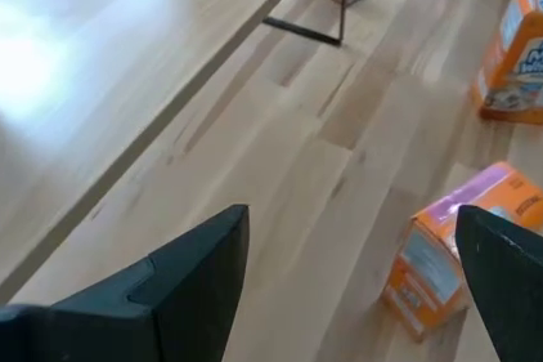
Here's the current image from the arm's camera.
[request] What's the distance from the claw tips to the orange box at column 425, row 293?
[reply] 15.6 cm away.
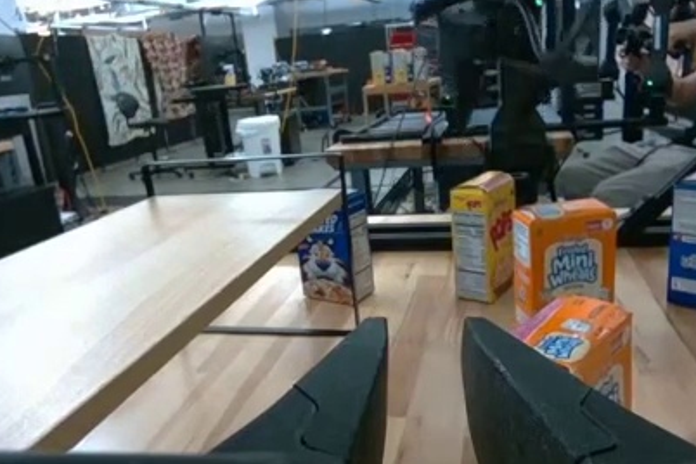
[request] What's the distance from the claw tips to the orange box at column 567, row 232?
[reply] 37.3 cm away.
